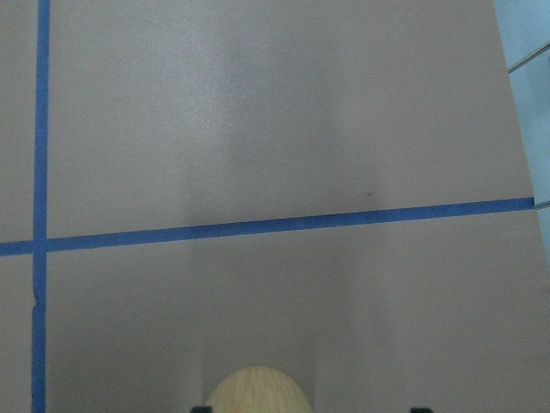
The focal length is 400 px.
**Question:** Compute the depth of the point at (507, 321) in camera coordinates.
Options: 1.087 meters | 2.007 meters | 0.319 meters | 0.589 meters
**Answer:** 0.319 meters

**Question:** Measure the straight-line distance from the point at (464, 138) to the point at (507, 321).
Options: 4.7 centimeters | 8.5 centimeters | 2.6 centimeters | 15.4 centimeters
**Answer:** 15.4 centimeters

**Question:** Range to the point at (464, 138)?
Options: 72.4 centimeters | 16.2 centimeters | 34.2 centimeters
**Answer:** 34.2 centimeters

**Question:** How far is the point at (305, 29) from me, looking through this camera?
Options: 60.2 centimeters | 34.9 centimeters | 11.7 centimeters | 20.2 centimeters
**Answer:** 34.9 centimeters

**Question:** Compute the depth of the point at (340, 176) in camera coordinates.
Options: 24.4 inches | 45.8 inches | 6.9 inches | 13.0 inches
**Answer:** 13.0 inches

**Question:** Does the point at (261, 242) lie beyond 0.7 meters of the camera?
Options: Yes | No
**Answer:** No

